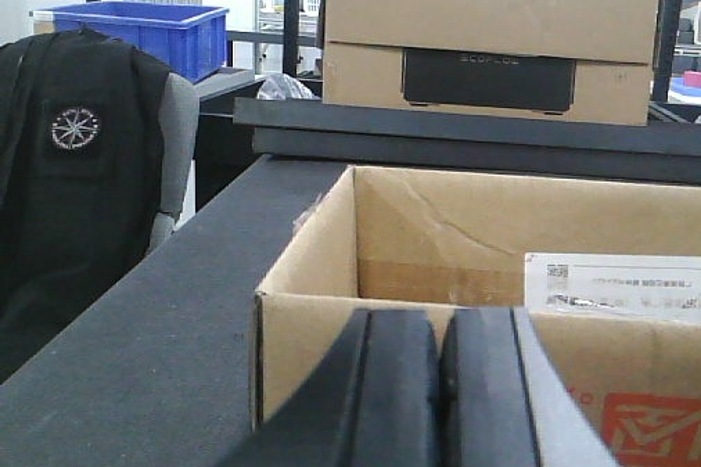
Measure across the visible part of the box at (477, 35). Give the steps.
Actual size ≈ 46.8 cm
Edges: (323, 25), (653, 48)
Apparent size = √((653 − 323)² + (48 − 25)²) = 331 px
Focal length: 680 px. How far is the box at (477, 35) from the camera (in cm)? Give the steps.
Distance from the camera = focal length × actual size ÷ apparent size = 680 × 46.8 ÷ 331 = 96.1 cm
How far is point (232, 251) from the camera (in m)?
0.629
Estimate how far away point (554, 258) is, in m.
0.355
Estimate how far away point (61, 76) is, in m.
1.106
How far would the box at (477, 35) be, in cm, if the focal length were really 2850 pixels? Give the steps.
Distance from the camera = focal length × actual size ÷ apparent size = 2850 × 46.8 ÷ 331 = 403.0 cm
